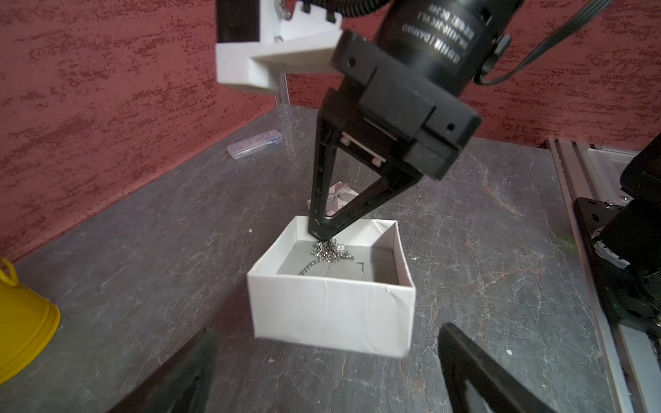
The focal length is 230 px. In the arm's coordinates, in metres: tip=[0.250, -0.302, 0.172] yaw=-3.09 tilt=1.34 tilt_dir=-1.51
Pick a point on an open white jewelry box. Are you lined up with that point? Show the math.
Open white jewelry box: pixel (333, 315)
Where the gripper would land, going straight down: below the picture
Offset right in the picture: about 0.002 m
Offset up in the picture: about 0.013 m
Picture right, in the arm's axes = (cos(yaw), sin(yaw)) = (cos(-3.09), sin(-3.09)) = (-0.999, -0.052)
Picture up, in the arm's axes = (-sin(yaw), cos(yaw)) = (0.052, -0.999)
Move = offset right * picture right + offset up * picture up = 0.002 * (-0.999, -0.052) + 0.013 * (0.052, -0.999) = (-0.001, -0.013) m
New position = tip + move = (0.250, -0.302) + (-0.001, -0.013) = (0.249, -0.315) m
Length of the move = sqrt((-0.001)^2 + (-0.013)^2) = 0.013 m
Lined up (within 0.02 m)? 0.013 < 0.02, so yes
